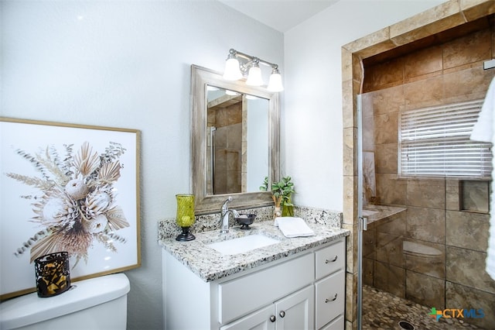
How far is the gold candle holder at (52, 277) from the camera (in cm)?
96.4
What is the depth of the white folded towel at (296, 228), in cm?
150.0
